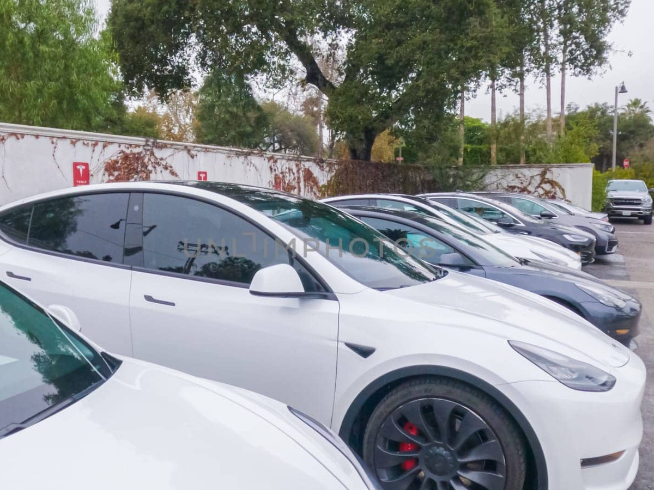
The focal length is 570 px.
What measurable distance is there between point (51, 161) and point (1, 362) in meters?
6.81

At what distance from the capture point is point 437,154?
21.4m

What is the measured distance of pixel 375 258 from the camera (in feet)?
11.2

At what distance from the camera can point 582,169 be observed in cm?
2197

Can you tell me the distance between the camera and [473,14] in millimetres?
16529

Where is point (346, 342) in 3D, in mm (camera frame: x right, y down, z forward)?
(94, 466, 2737)

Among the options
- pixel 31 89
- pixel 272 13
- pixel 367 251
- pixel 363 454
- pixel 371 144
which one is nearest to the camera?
pixel 363 454

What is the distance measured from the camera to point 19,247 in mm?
3562

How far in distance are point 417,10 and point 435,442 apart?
16.3m

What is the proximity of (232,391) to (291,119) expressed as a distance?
4063 centimetres

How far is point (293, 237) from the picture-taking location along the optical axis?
118 inches

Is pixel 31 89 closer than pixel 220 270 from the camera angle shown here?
No

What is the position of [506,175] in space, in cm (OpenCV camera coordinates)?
(698, -274, 2265)

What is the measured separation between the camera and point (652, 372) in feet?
17.3

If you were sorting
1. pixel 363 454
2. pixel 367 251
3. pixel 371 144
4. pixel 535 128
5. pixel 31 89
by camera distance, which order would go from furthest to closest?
pixel 535 128 → pixel 371 144 → pixel 31 89 → pixel 367 251 → pixel 363 454

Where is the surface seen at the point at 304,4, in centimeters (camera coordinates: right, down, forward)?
(-68, -734, 1747)

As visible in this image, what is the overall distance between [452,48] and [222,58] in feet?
25.9

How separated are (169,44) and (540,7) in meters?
13.0

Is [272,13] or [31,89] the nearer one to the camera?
[31,89]

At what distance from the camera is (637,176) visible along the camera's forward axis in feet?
117

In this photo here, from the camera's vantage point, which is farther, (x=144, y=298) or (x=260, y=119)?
(x=260, y=119)

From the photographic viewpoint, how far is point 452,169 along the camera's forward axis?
2190 centimetres

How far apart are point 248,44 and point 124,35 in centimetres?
501
